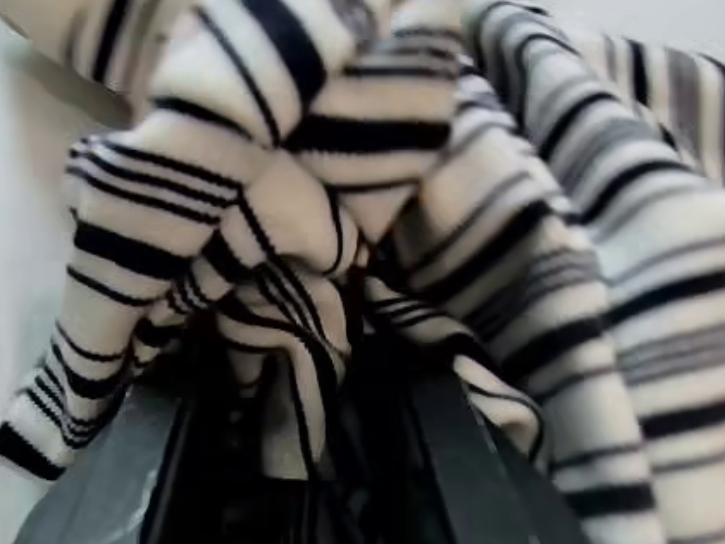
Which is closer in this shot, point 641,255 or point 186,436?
point 186,436

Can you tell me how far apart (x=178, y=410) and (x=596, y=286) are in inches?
2.33

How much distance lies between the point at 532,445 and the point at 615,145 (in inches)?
2.01

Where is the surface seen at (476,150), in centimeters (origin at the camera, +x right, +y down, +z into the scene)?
(1.6, -1.8, 8.1)

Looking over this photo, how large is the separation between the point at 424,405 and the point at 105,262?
44 mm

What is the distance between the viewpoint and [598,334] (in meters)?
0.076

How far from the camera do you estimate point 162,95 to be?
61 millimetres

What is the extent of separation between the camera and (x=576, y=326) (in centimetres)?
7.6

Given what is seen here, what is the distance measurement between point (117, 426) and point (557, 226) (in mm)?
65

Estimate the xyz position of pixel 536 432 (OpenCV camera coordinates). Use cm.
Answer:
(2.5, 2.3, 7.6)

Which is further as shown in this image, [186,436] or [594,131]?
[594,131]

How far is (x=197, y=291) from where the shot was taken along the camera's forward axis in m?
0.069

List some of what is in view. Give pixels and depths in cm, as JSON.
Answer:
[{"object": "T-shirt", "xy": [274, 341], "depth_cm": 7.6}]

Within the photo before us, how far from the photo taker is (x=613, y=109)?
96mm

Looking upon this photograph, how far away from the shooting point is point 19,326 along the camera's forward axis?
3.82 inches

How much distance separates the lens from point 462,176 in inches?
3.16

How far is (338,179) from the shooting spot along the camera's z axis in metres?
0.071
